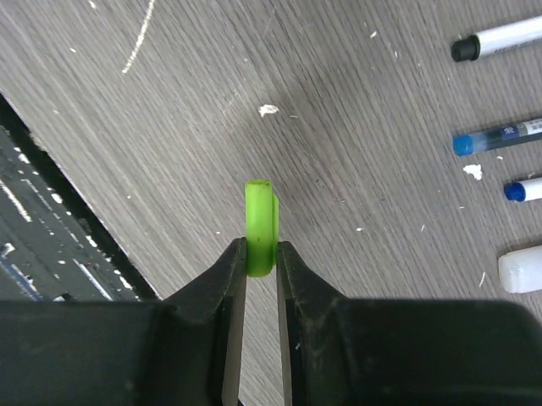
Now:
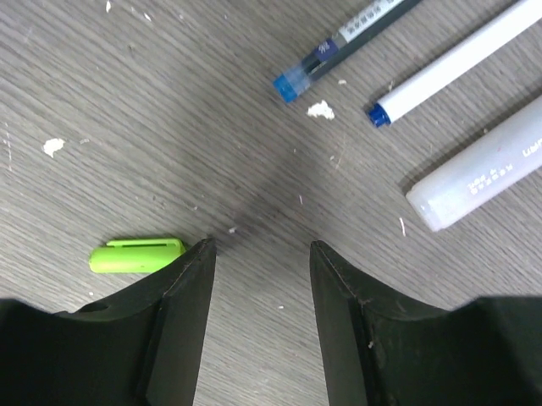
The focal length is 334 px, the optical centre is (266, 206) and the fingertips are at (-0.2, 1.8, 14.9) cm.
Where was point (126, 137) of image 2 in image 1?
[326, 127]
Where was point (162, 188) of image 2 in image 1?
[328, 175]
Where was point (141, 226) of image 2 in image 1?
[293, 196]
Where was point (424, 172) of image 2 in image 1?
[520, 245]
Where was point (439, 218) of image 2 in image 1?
[520, 284]
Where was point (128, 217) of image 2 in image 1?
[288, 186]
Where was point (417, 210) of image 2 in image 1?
[502, 271]
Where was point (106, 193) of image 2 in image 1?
[283, 160]
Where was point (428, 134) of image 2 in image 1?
[537, 219]
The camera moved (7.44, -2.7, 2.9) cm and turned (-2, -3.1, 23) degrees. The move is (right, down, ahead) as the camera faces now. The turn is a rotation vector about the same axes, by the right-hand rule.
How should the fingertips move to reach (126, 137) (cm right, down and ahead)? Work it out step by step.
In image 1: (326, 127)
Lens distortion: small
With the camera's turn undone = (326, 127) rotated by (2, 3.1, -23) degrees = (306, 93)
Parallax in x = 306 - 126 = 180 px
Pixels from centre = 306 - 266 = 40 px
Depth = (focal length * move right - pixels from centre * move ahead) / parallax = (334 * 7.44 - 40 * 2.9) / 180 = (2484.96 - 116) / 180 = 2368.96 / 180 = 13.2 cm
Right of the camera = (x - centre x) * depth / focal length = (126 - 266) * 13.2 / 334 = -5.5 cm
Down from the camera = (y - centre y) * depth / focal length = (137 - 206) * 13.2 / 334 = -2.7 cm
From the fingertips = (right, down, depth) - fingertips = (-5.5, -2.7, 13.2) - (-0.2, 1.8, 14.9) = (-5.3, -4.5, -1.7) cm
If I closed now, would that point be between the fingertips? no
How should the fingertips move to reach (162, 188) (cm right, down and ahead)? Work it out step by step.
In image 1: (328, 175)
Lens distortion: small
With the camera's turn undone = (328, 175) rotated by (2, 3.1, -23) degrees = (327, 137)
Parallax in x = 327 - 162 = 165 px
Pixels from centre = 327 - 266 = 61 px
Depth = (focal length * move right - pixels from centre * move ahead) / parallax = (334 * 7.44 - 61 * 2.9) / 165 = (2484.96 - 176.9) / 165 = 2308.06 / 165 = 14.0 cm
Right of the camera = (x - centre x) * depth / focal length = (162 - 266) * 14.0 / 334 = -4.4 cm
Down from the camera = (y - centre y) * depth / focal length = (188 - 206) * 14.0 / 334 = -0.8 cm
From the fingertips = (right, down, depth) - fingertips = (-4.4, -0.8, 14.0) - (-0.2, 1.8, 14.9) = (-4.2, -2.6, -0.9) cm
If I closed now, would that point be between the fingertips? no
